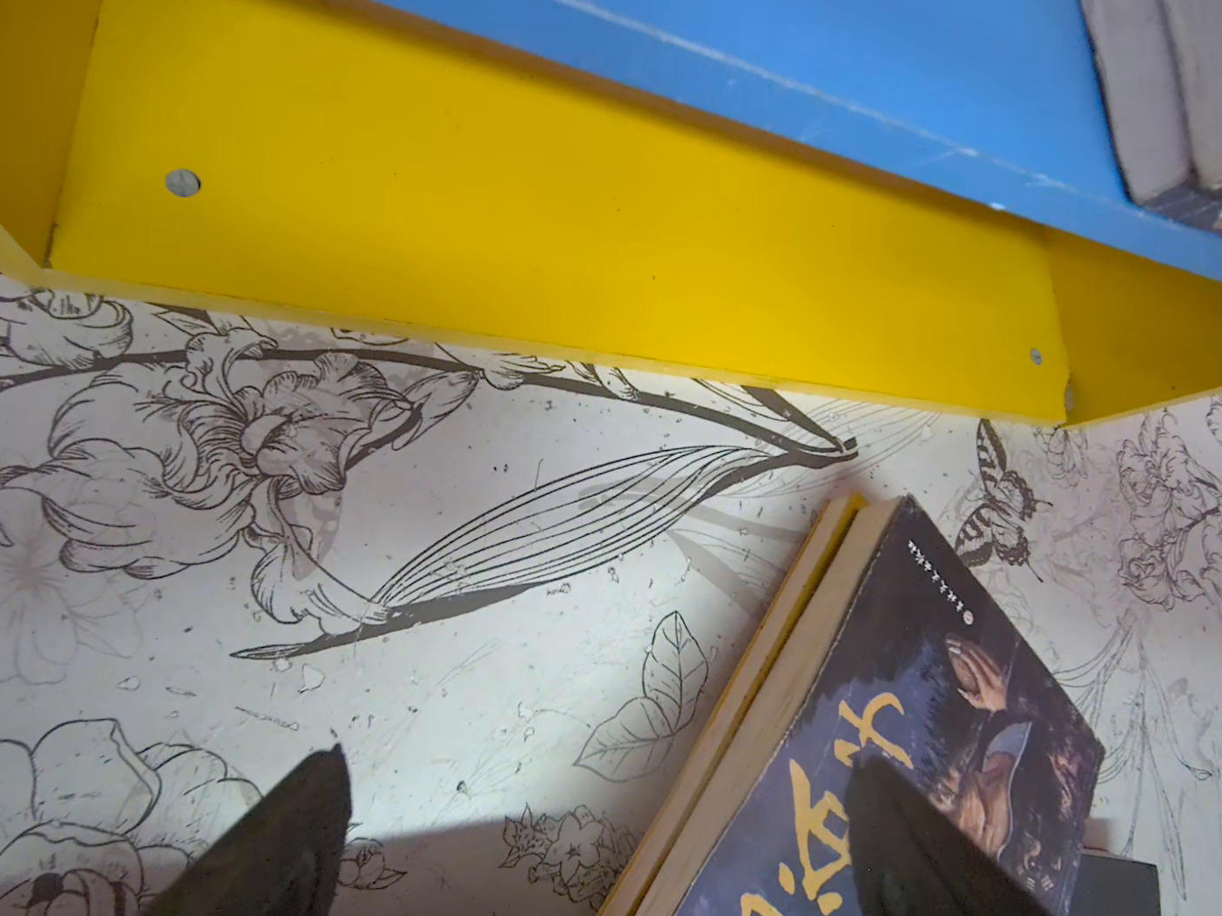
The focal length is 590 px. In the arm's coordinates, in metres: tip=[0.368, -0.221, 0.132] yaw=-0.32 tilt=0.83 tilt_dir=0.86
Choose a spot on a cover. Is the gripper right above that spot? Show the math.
Cover: at (935, 687)
Going straight down, the gripper lands at: (454, 713)
Gap right in the picture ≈ 0.176 m
Gap up in the picture ≈ 0.004 m
Picture right, in the arm's axes = (cos(yaw), sin(yaw)) = (cos(-0.32), sin(-0.32)) = (0.949, -0.315)
Picture up, in the arm's axes = (-sin(yaw), cos(yaw)) = (0.315, 0.949)
Move = gap right × picture right + gap up × picture up = 0.176 × (0.949, -0.315) + 0.004 × (0.315, 0.949) = (0.168, -0.052) m
Target = tip + move = (0.368, -0.221) + (0.168, -0.052) = (0.536, -0.273) m
Length of the move = √(0.168² + (-0.052)²) = 0.176 m
Lined up (within 0.02 m)? 0.176 ≥ 0.02, so no
